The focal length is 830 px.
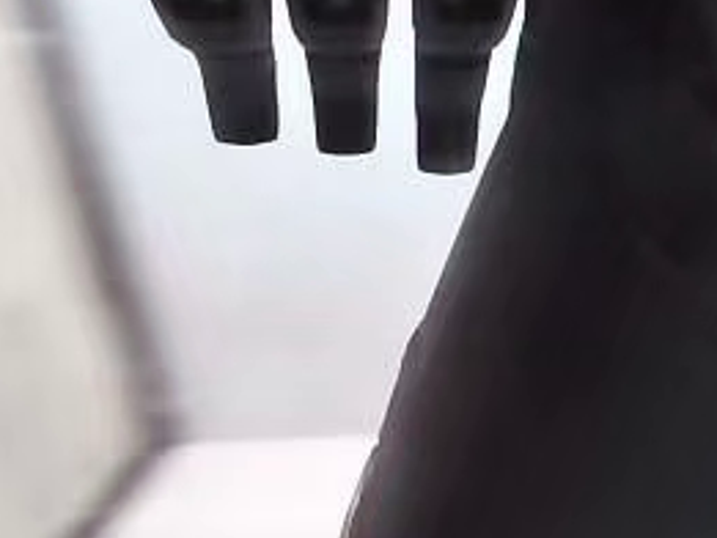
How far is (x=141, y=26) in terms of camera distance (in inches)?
44.64

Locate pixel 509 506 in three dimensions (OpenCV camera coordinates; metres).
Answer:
(0.025, 0.038, 0.137)

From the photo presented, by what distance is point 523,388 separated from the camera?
0.418 ft

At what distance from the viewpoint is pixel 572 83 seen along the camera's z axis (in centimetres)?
7.5

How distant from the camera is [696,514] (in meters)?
0.131

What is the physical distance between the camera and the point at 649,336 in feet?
0.277

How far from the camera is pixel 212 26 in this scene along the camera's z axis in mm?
148

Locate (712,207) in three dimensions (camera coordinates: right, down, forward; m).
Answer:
(0.033, -0.006, 0.075)

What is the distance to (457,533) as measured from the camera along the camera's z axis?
14.4 centimetres

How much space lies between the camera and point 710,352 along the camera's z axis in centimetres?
11.5

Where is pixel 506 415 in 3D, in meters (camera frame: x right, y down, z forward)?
(0.023, 0.023, 0.130)

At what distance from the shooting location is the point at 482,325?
124 millimetres
